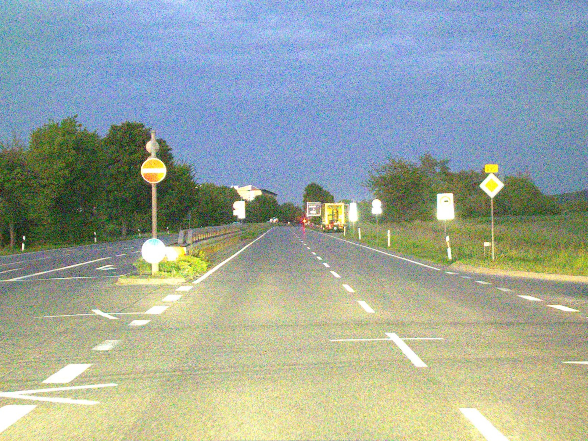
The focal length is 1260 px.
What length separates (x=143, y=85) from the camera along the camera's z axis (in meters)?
30.4

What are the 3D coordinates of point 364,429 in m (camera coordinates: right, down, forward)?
(0.52, 1.52, 9.26)

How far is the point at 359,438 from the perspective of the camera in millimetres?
8812

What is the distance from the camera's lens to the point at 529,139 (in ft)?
135

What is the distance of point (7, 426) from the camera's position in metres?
9.24

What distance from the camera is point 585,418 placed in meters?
9.90

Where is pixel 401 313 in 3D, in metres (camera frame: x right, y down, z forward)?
(1.78, 1.53, 20.82)

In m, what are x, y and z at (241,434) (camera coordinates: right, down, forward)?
(-0.38, 1.53, 9.09)

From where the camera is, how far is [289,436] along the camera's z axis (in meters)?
8.88

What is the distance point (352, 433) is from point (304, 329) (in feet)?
28.1

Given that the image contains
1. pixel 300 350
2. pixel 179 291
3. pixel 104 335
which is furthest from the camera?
pixel 179 291

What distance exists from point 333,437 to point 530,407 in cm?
234

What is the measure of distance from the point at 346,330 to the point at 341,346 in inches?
90.6

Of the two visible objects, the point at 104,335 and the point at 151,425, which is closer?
the point at 151,425

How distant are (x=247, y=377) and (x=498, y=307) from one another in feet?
36.4

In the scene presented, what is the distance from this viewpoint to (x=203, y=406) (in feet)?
34.0

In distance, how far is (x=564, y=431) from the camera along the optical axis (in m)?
9.29

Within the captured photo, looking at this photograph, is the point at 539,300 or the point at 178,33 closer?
the point at 539,300

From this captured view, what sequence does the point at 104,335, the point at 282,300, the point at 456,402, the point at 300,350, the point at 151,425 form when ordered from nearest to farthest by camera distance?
the point at 151,425 < the point at 456,402 < the point at 300,350 < the point at 104,335 < the point at 282,300

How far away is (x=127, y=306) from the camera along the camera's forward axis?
21679 millimetres

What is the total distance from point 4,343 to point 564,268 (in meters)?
21.7

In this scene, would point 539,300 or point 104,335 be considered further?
point 539,300

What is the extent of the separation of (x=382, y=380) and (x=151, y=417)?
3.07 metres
